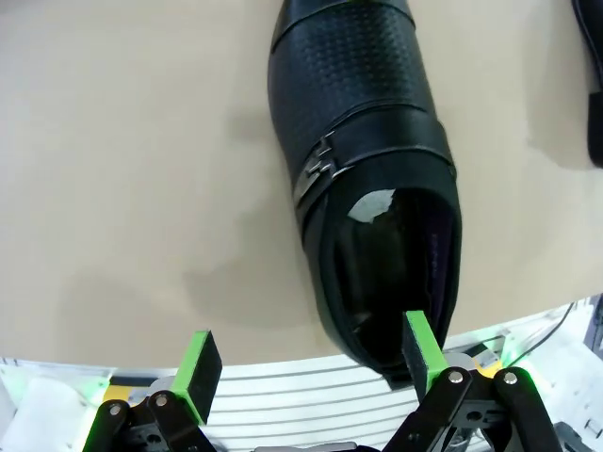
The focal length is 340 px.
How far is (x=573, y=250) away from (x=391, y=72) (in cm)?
28.7

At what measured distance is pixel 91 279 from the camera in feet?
0.73

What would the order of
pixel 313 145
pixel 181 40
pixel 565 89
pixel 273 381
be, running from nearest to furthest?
pixel 313 145 → pixel 181 40 → pixel 565 89 → pixel 273 381

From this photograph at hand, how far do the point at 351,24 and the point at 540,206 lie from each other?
9.07 inches

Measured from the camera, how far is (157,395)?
92 millimetres

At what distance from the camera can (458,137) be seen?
0.23 meters

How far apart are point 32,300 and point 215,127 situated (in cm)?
21.4

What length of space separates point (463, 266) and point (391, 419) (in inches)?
13.78

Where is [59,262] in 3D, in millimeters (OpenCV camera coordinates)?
(-189, 23, 217)

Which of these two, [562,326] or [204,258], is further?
[562,326]

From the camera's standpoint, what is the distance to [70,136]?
0.20 metres

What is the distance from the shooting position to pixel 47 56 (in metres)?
0.17

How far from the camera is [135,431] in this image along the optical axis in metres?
0.08

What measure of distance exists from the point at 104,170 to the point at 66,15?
0.418ft

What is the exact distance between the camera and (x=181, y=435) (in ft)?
0.26

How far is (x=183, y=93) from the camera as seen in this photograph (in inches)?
7.89

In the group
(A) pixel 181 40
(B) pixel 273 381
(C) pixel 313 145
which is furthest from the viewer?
(B) pixel 273 381

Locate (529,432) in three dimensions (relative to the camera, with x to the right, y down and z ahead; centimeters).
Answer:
(5.8, 5.2, 6.3)

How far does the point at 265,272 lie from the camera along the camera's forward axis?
240 mm

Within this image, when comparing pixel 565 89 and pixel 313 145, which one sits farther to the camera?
pixel 565 89

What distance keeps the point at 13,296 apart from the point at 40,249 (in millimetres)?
64

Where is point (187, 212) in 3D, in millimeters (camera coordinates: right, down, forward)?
(-79, -13, 221)

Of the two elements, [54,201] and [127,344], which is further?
[127,344]
